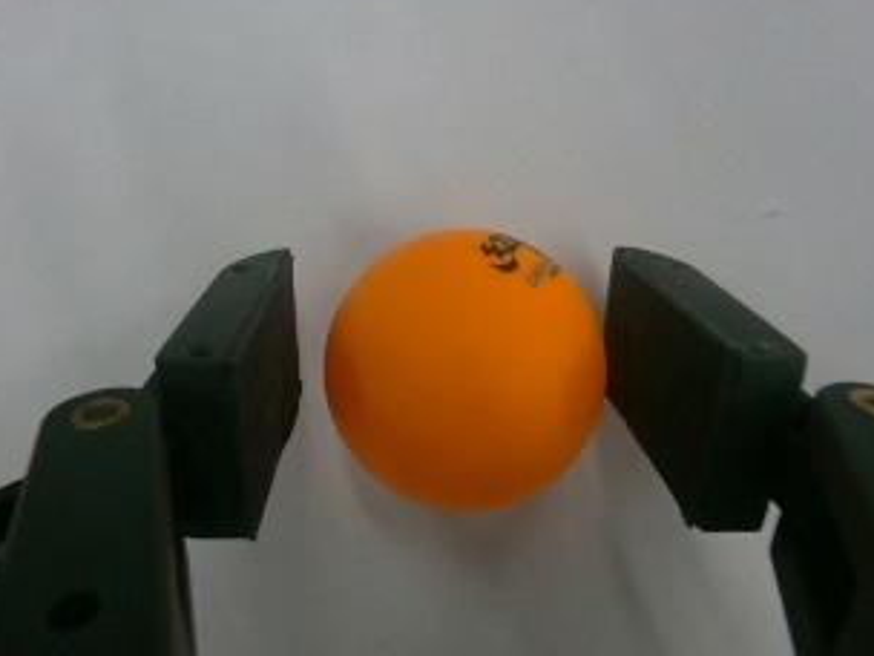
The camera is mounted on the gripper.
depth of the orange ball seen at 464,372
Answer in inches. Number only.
3.0
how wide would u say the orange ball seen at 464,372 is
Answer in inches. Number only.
1.4
